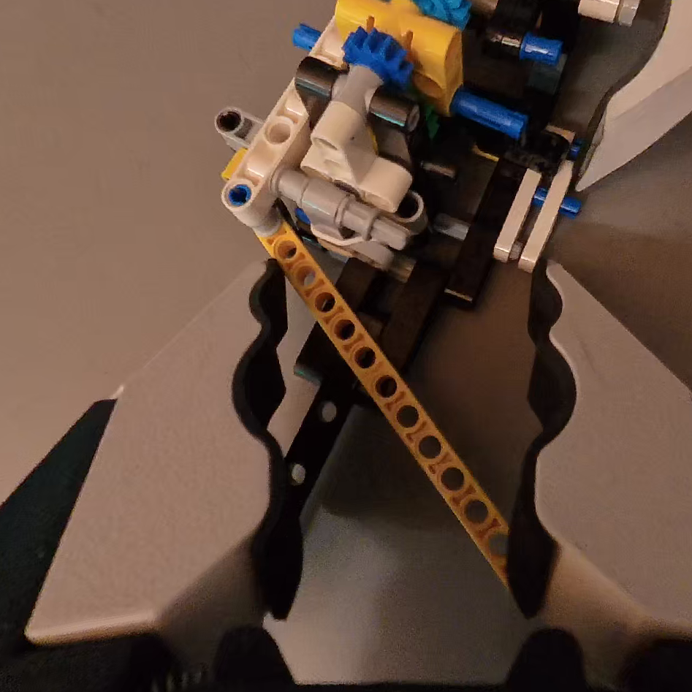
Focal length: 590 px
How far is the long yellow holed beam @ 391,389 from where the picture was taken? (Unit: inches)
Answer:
5.5 inches
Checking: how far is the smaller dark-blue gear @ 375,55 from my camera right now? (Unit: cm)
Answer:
10.4 centimeters
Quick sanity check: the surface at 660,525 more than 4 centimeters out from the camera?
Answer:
yes
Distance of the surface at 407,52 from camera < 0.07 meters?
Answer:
no
